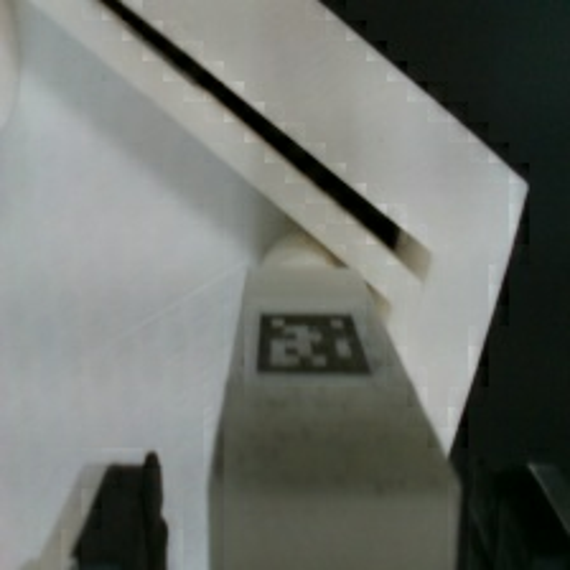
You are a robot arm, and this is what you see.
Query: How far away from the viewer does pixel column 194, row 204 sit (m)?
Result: About 0.133m from the camera.
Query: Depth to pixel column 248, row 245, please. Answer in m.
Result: Maybe 0.135m.
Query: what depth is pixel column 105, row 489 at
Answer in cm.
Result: The camera is 7.4cm from pixel column 105, row 489.
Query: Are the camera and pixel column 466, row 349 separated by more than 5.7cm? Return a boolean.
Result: True
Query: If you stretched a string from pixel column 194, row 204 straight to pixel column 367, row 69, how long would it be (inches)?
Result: ~2.4in
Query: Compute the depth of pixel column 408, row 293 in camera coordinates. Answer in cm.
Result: Somewhere near 11.2cm.
